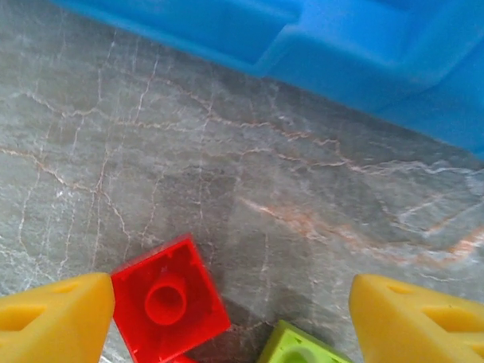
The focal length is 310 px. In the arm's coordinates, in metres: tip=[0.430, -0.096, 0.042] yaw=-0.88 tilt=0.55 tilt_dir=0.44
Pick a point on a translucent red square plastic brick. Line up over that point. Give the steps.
Translucent red square plastic brick: pixel (169, 310)
Going straight down, the gripper lands at: (220, 266)
Error right in the picture ≈ -0.018 m
Error up in the picture ≈ -0.010 m
Picture right, in the arm's axes = (cos(yaw), sin(yaw)) = (cos(-0.88), sin(-0.88)) = (0.637, -0.771)
Picture up, in the arm's axes = (-sin(yaw), cos(yaw)) = (0.771, 0.637)
Move = error right × picture right + error up × picture up = -0.018 × (0.637, -0.771) + (-0.010) × (0.771, 0.637) = (-0.019, 0.008) m
New position = tip + move = (0.430, -0.096) + (-0.019, 0.008) = (0.411, -0.088) m
Distance to move = √((-0.019)² + 0.008²) = 0.021 m
Lined up already (within 0.02 m)? 0.021 ≥ 0.02, so no
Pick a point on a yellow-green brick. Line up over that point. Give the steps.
Yellow-green brick: pixel (290, 345)
Going straight down, the gripper lands at: (220, 266)
Error right in the picture ≈ 0.024 m
Error up in the picture ≈ -0.026 m
Picture right, in the arm's axes = (cos(yaw), sin(yaw)) = (cos(-0.88), sin(-0.88)) = (0.637, -0.771)
Picture up, in the arm's axes = (-sin(yaw), cos(yaw)) = (0.771, 0.637)
Move = error right × picture right + error up × picture up = 0.024 × (0.637, -0.771) + (-0.026) × (0.771, 0.637) = (-0.005, -0.035) m
New position = tip + move = (0.430, -0.096) + (-0.005, -0.035) = (0.425, -0.131) m
Distance to move = √((-0.005)² + (-0.035)²) = 0.035 m
Lined up already (within 0.02 m)? 0.035 ≥ 0.02, so no
